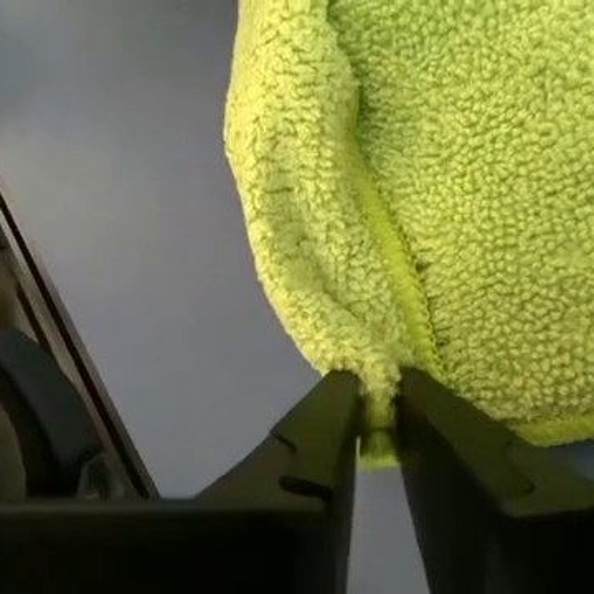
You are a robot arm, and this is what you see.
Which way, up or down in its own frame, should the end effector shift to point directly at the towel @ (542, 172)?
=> up
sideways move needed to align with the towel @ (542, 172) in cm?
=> 3.0 to the right
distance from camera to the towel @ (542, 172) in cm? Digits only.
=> 9.9
